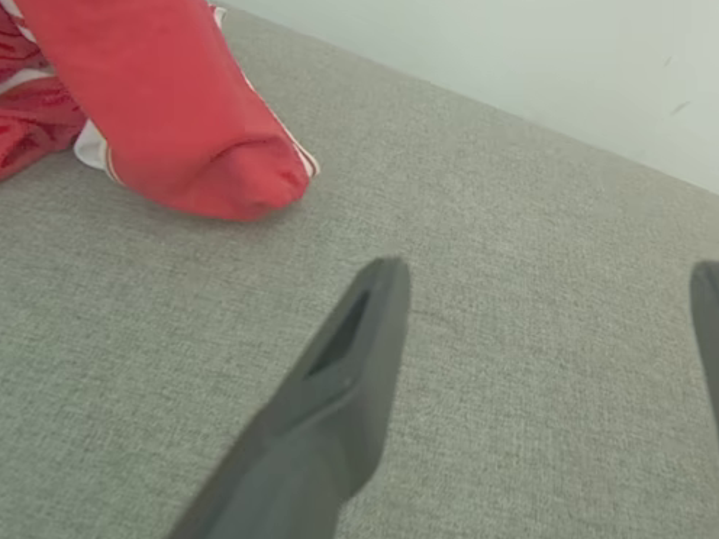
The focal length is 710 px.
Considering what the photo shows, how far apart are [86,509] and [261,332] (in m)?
0.075

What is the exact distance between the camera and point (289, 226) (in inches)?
11.50

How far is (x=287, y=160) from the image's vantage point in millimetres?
279

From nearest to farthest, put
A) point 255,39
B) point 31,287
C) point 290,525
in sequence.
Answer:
point 290,525 < point 31,287 < point 255,39

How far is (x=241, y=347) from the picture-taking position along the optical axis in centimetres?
24.4

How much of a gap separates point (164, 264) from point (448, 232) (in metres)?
0.118

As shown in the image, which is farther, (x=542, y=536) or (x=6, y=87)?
(x=6, y=87)

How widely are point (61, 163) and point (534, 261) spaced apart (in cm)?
19.2

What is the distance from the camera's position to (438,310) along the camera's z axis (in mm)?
275

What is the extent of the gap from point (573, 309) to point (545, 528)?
0.350 feet

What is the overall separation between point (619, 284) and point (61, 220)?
230mm

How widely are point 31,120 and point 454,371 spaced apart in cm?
17.4

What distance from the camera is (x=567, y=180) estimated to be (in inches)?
15.46

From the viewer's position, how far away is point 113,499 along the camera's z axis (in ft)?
0.663

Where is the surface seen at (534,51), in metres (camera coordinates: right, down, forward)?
(0.157, -0.199, 0.621)

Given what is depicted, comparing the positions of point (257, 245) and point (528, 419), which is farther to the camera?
point (257, 245)

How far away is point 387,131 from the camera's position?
1.245ft

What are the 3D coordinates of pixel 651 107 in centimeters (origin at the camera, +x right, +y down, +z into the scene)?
(27.4, -15.4, 62.6)

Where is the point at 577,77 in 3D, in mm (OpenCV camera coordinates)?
(200, -179, 626)

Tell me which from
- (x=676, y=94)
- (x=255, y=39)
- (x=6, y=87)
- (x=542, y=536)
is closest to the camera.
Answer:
(x=542, y=536)

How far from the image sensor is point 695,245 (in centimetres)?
37.6

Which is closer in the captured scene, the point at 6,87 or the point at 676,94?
the point at 6,87

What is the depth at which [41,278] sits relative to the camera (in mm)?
247
